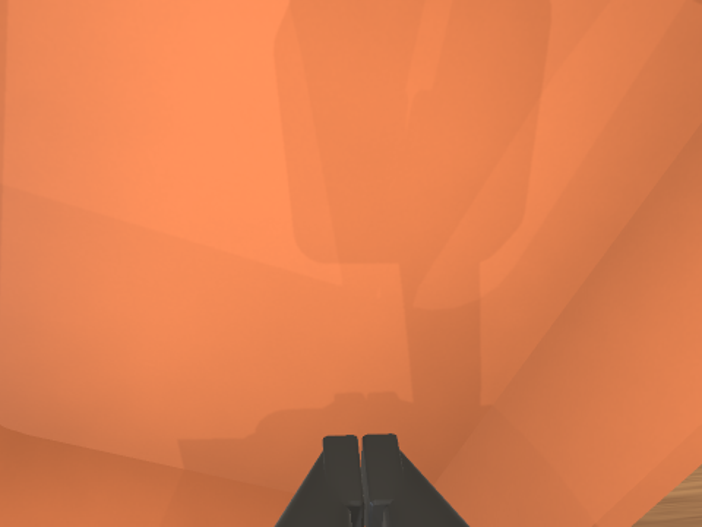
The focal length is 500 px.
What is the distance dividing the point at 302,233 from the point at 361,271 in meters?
0.01

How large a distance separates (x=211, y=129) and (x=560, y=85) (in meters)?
0.06

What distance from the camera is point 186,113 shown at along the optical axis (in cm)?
7.8

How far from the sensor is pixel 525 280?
0.10 metres

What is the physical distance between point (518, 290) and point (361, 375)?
1.46 inches

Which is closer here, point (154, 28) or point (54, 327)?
point (154, 28)

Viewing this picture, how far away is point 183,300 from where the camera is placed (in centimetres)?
9.7

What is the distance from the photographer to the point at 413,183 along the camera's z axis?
86mm

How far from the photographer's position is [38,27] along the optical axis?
0.07m

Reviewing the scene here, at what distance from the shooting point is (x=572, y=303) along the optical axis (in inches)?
3.92

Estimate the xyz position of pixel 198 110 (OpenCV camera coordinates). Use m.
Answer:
(-0.024, -0.024, 0.078)

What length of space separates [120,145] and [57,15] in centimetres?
2.0

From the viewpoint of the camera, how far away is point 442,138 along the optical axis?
3.25 inches

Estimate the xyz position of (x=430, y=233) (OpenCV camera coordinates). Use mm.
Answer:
(14, -5, 92)

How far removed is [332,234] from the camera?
0.298 ft
